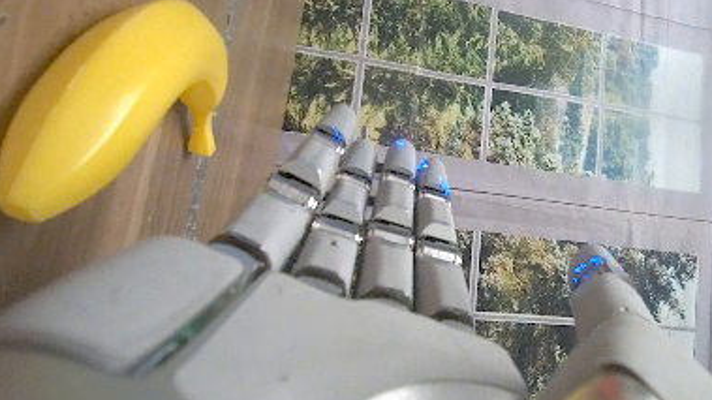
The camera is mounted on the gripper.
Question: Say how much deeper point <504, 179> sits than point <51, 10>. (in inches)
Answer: Around 17.3 inches, I think.

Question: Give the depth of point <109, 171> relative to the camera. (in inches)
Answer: 6.8 inches, roughly.

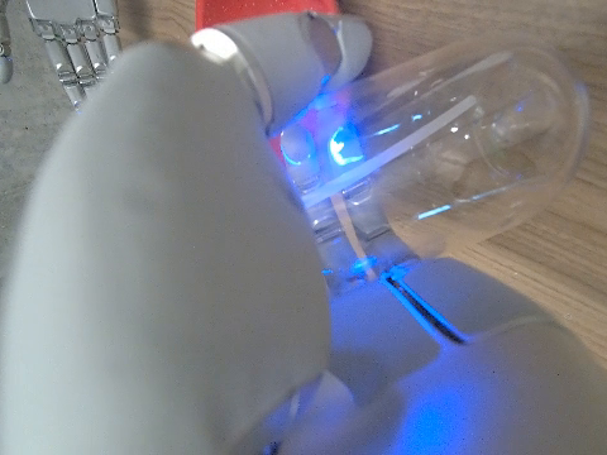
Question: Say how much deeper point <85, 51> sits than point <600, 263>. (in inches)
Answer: Around 6.2 inches, I think.

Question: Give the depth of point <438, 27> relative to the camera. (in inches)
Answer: 7.1 inches, roughly.

